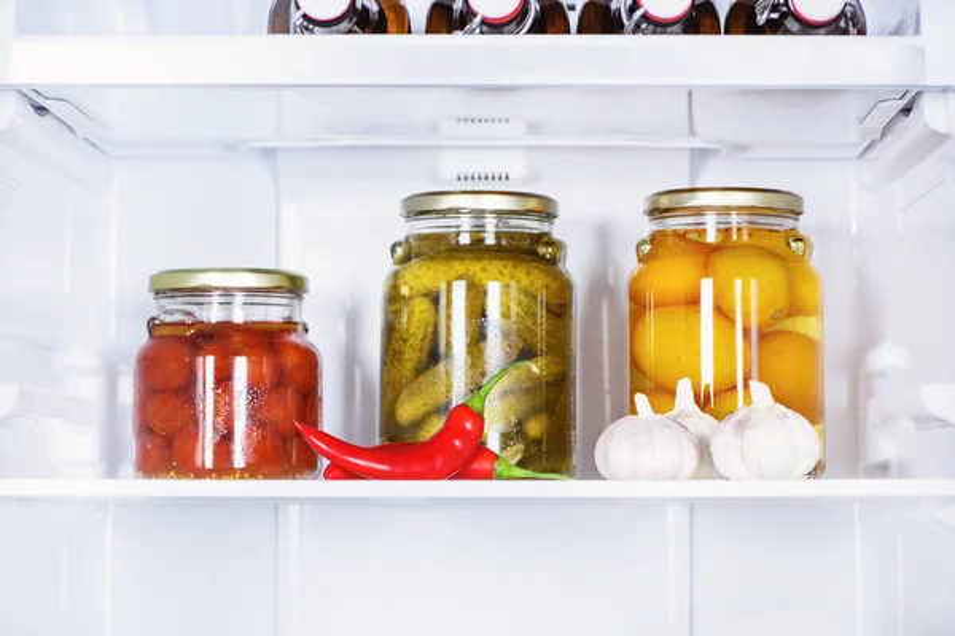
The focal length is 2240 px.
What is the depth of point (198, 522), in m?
1.281
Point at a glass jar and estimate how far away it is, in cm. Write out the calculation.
Pixel: (479, 325)
Edges: (460, 194), (508, 458)
Span in pixels = √((508 − 460)² + (458 − 194)²) = 268 px
Physical span ≈ 13.9 cm
Depth = focal length × physical span / span in pixels = 2240 × 13.9 / 268 = 116.2 cm
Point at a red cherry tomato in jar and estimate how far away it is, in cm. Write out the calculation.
Pixel: (241, 360)
Edges: (199, 352), (280, 366)
Span in pixels = √((280 − 199)² + (366 − 352)²) = 82 px
Physical span ≈ 4.2 cm
Depth = focal length × physical span / span in pixels = 2240 × 4.2 / 82 = 114.7 cm
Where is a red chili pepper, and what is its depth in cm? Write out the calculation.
Pixel: (468, 471)
Edges: (325, 468), (567, 477)
Span in pixels = √((567 − 325)² + (477 − 468)²) = 242 px
Physical span ≈ 12.1 cm
Depth = focal length × physical span / span in pixels = 2240 × 12.1 / 242 = 112.0 cm
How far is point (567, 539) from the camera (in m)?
1.276
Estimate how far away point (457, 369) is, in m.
1.150
